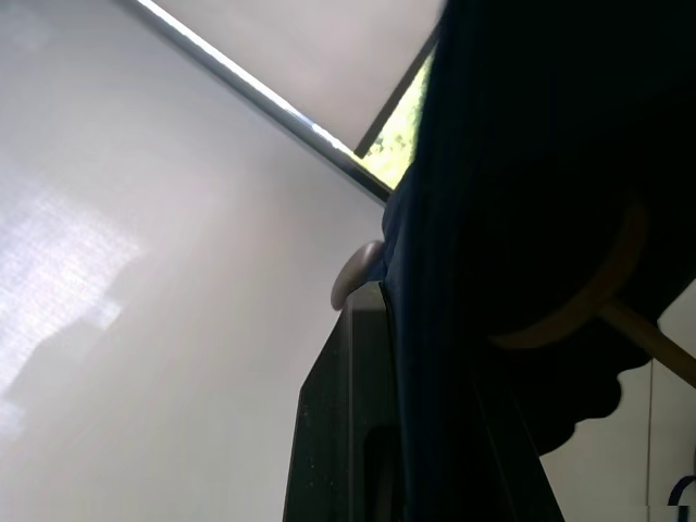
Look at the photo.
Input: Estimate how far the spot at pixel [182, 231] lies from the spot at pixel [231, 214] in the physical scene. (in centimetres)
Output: Taking depth into account, the spot at pixel [231, 214] and the spot at pixel [182, 231] are 8.6 cm apart.
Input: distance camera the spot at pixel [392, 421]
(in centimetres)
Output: Seen from the camera, the spot at pixel [392, 421] lies at a depth of 6.4 cm.
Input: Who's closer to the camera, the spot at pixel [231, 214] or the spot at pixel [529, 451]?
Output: Between the spot at pixel [231, 214] and the spot at pixel [529, 451], the lens is nearest to the spot at pixel [529, 451].
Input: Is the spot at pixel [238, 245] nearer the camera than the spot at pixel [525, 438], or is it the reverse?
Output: Measured from the camera, the closer of the spot at pixel [238, 245] and the spot at pixel [525, 438] is the spot at pixel [525, 438].
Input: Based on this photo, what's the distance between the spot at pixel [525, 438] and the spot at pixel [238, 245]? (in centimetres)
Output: The straight-line distance between the spot at pixel [525, 438] and the spot at pixel [238, 245] is 69.5 cm.
